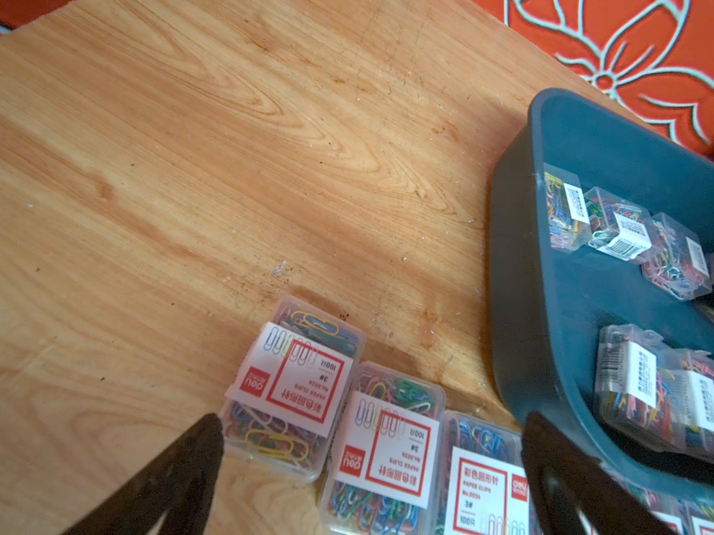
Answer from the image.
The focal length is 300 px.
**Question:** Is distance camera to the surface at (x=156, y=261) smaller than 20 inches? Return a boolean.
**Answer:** True

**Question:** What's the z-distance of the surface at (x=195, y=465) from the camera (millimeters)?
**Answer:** 86 millimeters.

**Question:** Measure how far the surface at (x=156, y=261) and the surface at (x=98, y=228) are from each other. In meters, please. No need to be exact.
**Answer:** 0.03 meters.

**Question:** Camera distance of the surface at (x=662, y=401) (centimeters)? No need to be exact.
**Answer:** 20 centimeters.

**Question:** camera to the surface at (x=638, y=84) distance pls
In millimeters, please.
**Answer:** 402 millimeters.

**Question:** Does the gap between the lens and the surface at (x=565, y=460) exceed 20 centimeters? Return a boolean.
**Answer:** False

